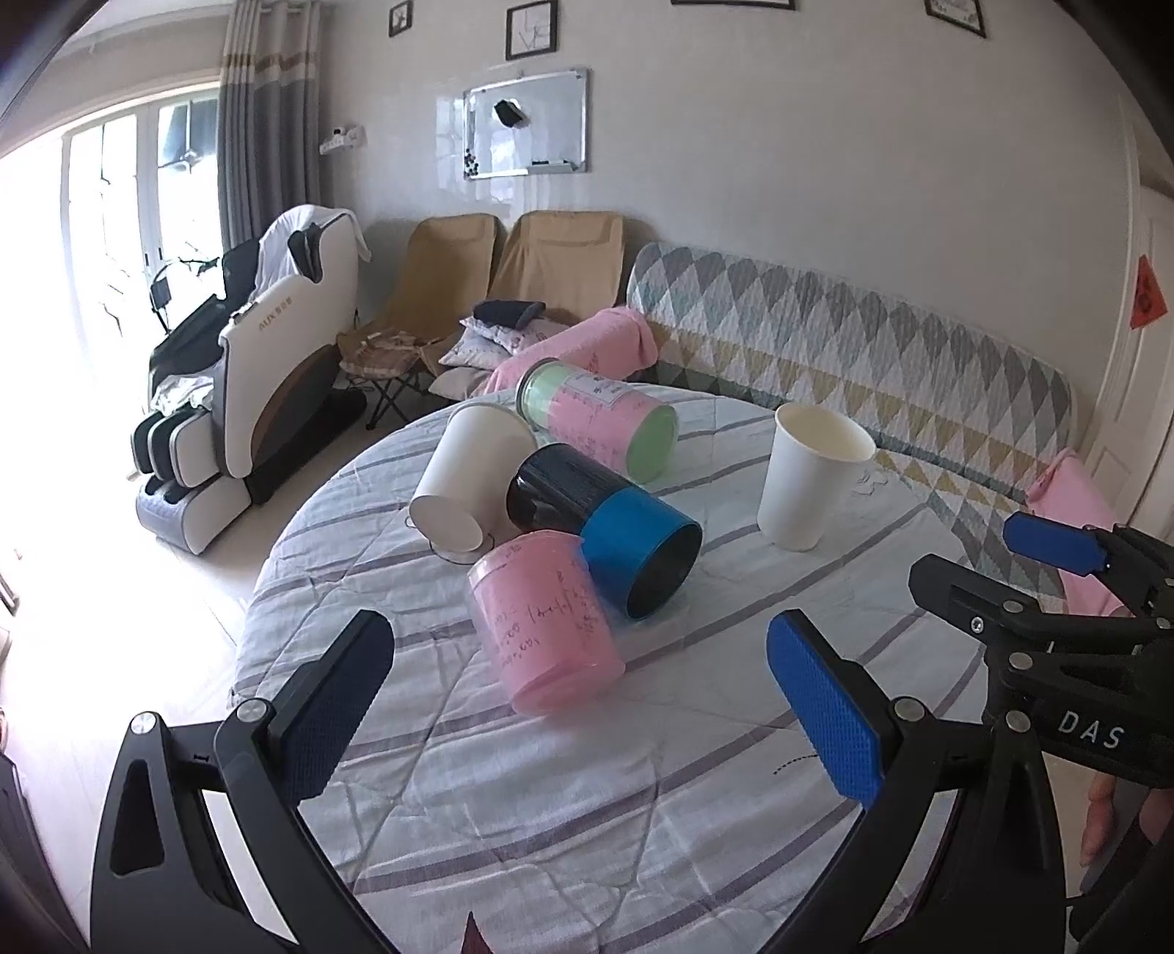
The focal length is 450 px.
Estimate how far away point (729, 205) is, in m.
1.21
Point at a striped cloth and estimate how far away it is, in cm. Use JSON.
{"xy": [674, 813], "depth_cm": 15.3}
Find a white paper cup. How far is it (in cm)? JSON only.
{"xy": [805, 461], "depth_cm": 24.8}
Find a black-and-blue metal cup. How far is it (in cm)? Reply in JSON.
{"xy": [642, 548], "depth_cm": 22.0}
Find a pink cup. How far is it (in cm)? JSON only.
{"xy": [544, 627], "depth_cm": 18.1}
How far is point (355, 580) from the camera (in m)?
0.26
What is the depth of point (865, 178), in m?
0.94
